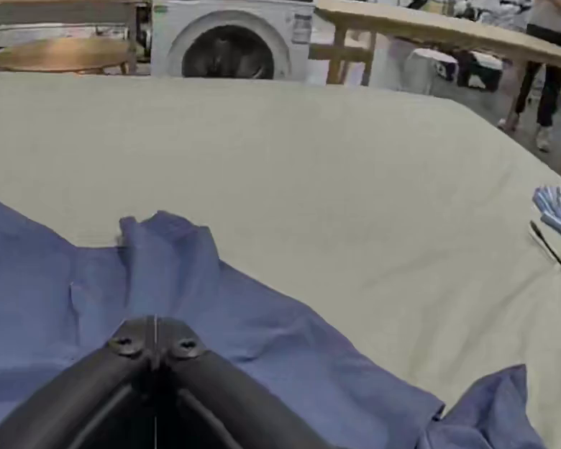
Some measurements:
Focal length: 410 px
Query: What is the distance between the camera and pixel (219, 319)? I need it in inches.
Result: Around 13.4 inches
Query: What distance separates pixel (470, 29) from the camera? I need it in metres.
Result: Around 1.612 metres
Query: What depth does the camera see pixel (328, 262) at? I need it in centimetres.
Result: Around 44.8 centimetres
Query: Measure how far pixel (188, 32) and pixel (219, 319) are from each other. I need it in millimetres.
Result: Around 1244 millimetres
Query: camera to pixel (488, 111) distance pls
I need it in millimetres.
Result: Around 3427 millimetres
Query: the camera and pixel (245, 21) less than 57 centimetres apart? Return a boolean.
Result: False
